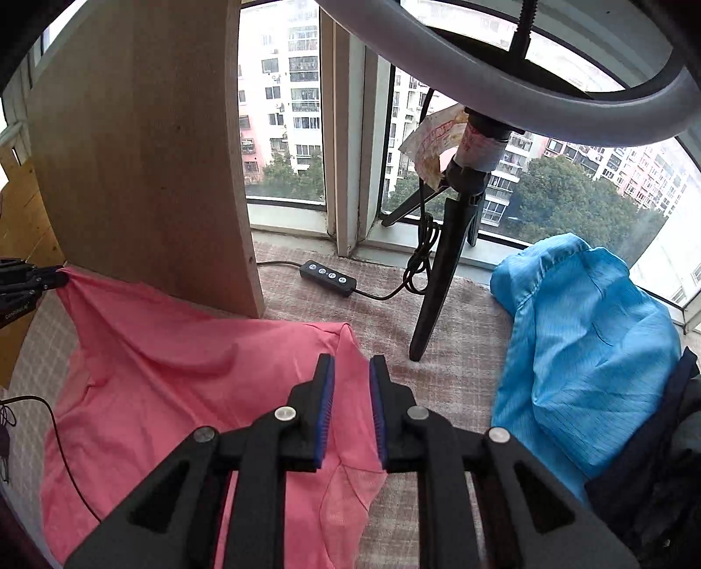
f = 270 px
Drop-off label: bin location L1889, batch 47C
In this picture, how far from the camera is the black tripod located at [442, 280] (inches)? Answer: 7.2 inches
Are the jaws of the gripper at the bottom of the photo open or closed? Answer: The gripper is open, with a gap between its two jaws.
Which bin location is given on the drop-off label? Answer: L1889
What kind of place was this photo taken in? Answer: Indoors, beside large windows
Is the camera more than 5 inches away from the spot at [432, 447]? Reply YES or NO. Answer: NO
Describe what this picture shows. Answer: A black gripper reaches over a pink garment spread on a plaid cloth, with a ring light on a stand, a blue garment and windows overlooking apartment buildings nearby.
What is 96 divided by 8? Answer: 12
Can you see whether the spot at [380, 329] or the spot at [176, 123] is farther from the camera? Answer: the spot at [380, 329]
